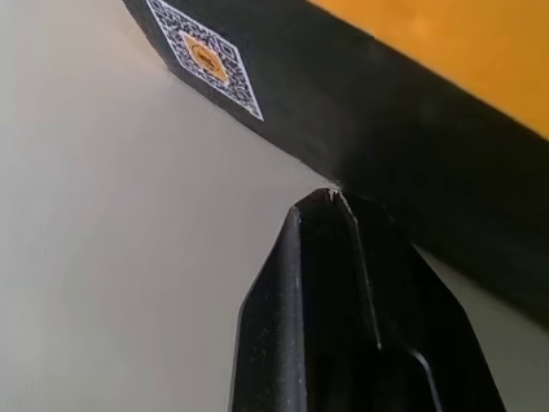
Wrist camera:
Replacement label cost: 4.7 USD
Prompt: Please tell me the depth of the spot at (231, 58) as seen from the camera. Reply in plain English.
Response: The depth is 8.6 centimeters.

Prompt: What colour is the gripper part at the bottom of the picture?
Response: Black

Prompt: I want to know how far the small square code sticker at (205, 55) is from the spot at (193, 5). Reply in plain English.
Response: Approximately 1.4 centimeters.

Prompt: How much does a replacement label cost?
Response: A replacement label costs 4.7 USD.

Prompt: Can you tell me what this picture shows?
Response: A close-up of a dark, tapered gripper tip near a black and orange-yellow object with a printed code on its side, against a plain pale grey surface.

